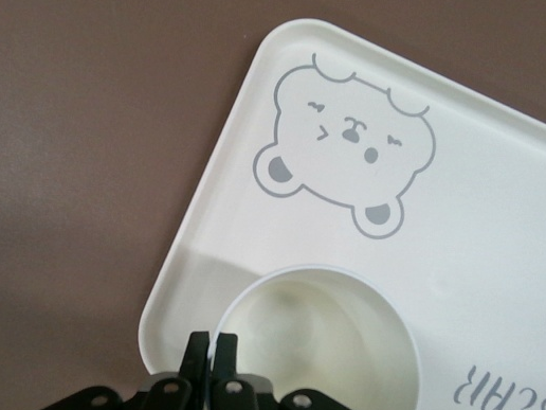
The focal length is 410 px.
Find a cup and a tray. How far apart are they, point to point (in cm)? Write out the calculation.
Cup: pixel (320, 328), depth ≈ 21.0 cm
Tray: pixel (488, 224), depth ≈ 24.5 cm
Offset in the image plane ≈ 12.1 cm
Depth offset = 24.5 - 21.0 = 3.5 cm
Distance = √(offset in the image plane² + depth offset²) = √(12.1² + 3.5²) = 12.6 cm
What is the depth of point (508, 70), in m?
0.26
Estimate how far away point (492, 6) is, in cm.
26.6
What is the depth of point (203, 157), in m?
0.23
